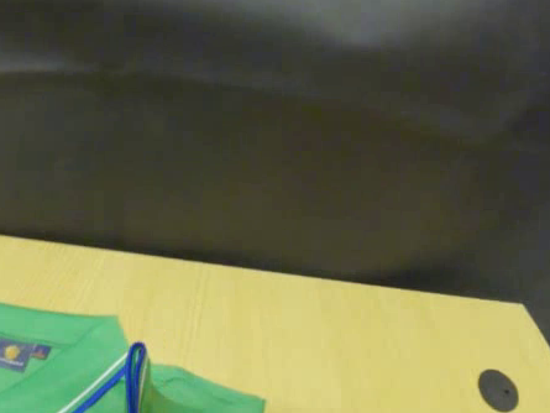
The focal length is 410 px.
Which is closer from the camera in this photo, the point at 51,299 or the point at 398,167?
the point at 51,299

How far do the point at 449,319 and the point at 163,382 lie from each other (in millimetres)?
292

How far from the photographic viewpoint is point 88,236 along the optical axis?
34.0 cm

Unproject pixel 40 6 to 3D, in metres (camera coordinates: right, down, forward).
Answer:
(-0.158, -0.190, 0.236)

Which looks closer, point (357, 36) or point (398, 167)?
point (357, 36)

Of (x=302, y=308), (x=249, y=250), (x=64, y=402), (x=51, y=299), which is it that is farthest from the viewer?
(x=249, y=250)

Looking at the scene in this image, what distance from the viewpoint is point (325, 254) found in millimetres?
370

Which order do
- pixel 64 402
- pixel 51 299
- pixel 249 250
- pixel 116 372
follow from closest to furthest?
pixel 64 402, pixel 116 372, pixel 51 299, pixel 249 250

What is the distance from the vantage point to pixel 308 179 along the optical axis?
1.080 ft

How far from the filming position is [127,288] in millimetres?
292

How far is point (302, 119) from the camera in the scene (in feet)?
0.992

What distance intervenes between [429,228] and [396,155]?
0.092 meters

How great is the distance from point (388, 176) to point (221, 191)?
144 millimetres

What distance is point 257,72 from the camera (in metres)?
0.282

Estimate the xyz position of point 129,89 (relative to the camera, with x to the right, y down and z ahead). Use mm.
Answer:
(-103, -105, 278)

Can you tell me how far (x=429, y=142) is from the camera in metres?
0.318

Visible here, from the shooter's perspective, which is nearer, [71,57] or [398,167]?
[71,57]

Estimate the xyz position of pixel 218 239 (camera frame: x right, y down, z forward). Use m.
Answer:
(-0.051, 0.033, 0.352)

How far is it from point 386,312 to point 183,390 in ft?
0.690

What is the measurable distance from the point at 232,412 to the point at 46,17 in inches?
13.62

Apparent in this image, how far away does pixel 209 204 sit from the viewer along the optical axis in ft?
1.096

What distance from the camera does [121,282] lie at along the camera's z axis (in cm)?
29.7

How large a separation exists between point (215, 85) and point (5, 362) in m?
0.265
